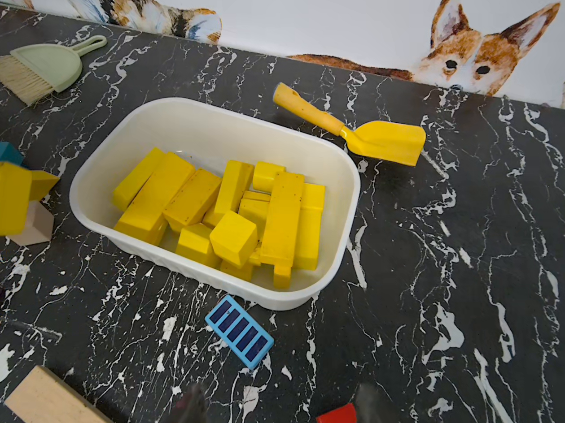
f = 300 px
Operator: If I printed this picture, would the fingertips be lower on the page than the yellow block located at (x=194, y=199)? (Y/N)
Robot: Y.
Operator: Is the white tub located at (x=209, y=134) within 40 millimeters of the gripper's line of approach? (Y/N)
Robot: N
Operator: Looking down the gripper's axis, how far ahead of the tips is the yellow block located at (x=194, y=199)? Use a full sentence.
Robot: The forward offset of the yellow block located at (x=194, y=199) from the gripper's fingertips along the gripper's axis is 206 millimeters.
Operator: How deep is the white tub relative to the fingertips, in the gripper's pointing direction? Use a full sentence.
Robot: Depth-wise, along the approach, the white tub lies in front of the fingers by 289 millimeters.
